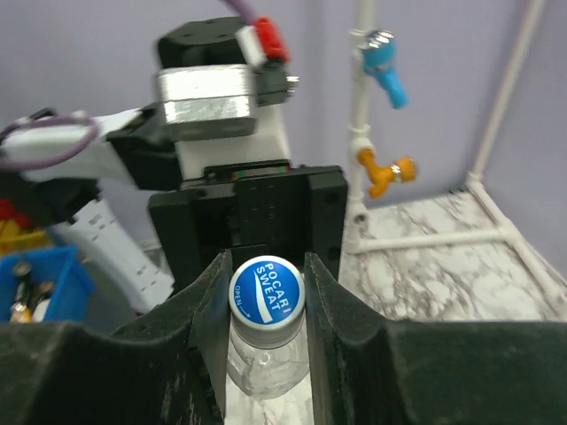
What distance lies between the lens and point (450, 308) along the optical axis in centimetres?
68.1

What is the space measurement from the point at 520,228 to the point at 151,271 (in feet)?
2.651

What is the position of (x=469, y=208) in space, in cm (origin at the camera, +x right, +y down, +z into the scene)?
(46.6, -1.7, 88.0)

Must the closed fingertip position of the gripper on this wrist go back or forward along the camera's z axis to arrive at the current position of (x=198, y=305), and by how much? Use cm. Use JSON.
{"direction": "back", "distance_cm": 5.9}

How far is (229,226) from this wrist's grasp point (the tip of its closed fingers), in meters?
0.061

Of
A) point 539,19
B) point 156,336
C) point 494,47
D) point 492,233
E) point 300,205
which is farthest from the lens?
point 492,233

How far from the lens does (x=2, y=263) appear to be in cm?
68.5

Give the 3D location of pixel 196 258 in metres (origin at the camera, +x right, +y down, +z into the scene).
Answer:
(-0.048, 0.023, 0.187)

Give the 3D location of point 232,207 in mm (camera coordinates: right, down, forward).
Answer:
(-30, -4, 194)

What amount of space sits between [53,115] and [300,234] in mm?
381

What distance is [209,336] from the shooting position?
0.301ft

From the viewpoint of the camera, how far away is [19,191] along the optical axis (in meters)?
0.411

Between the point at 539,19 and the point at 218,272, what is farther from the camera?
the point at 539,19

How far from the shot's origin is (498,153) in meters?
0.831

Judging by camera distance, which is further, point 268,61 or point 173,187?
point 173,187

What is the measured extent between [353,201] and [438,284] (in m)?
0.259

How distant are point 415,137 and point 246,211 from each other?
72.7 cm

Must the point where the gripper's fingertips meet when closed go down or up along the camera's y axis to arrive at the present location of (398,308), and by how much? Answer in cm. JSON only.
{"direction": "down", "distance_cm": 16.7}

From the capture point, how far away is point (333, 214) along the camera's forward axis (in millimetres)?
187

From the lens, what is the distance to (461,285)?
0.718m

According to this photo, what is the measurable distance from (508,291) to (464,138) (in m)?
0.377

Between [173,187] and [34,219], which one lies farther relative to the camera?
[34,219]

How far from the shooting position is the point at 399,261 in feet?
2.538

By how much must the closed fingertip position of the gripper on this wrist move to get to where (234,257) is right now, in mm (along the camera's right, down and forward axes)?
(-26, 7, 66)

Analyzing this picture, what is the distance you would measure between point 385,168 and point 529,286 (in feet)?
1.470

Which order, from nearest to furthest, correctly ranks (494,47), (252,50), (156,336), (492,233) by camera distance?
(156,336) < (252,50) < (494,47) < (492,233)

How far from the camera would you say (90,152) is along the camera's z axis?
327mm
